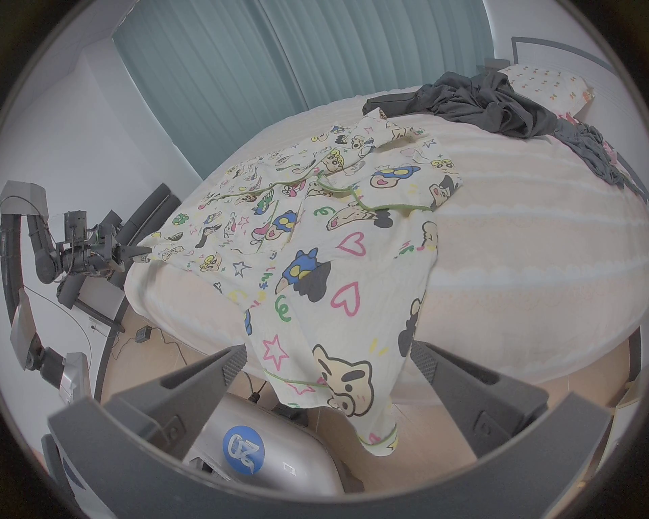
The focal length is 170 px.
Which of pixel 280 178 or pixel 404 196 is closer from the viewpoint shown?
pixel 404 196

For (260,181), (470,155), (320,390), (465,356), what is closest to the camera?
(465,356)

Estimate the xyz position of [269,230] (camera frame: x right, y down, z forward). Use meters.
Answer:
(-0.068, -0.036, 0.210)

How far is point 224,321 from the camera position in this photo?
16.9 cm

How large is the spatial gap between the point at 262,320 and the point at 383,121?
1.335 feet

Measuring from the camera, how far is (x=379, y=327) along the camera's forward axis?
0.338 feet

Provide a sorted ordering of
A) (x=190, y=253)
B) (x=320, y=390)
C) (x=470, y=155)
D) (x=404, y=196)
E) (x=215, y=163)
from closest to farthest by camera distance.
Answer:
1. (x=320, y=390)
2. (x=404, y=196)
3. (x=470, y=155)
4. (x=190, y=253)
5. (x=215, y=163)

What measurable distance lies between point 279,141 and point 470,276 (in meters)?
0.742

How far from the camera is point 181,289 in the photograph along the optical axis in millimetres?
227

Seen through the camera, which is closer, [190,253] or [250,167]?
[190,253]

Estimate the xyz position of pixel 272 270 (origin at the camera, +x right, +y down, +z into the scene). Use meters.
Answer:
(-0.050, 0.011, 0.166)

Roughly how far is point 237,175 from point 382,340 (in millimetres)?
559

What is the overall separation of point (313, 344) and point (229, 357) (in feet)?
0.200

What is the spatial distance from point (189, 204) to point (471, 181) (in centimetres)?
80.6

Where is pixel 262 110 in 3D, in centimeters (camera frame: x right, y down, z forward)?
(-56.9, -137.0, 125.5)

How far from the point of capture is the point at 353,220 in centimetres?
14.3

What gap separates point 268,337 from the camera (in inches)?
5.24

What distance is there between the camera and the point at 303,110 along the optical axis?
4.039ft

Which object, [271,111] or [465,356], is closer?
[465,356]

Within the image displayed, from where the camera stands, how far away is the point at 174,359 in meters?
0.651

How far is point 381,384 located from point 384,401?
0.011 meters

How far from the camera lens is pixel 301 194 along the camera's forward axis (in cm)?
24.3

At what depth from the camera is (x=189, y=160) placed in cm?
170.4
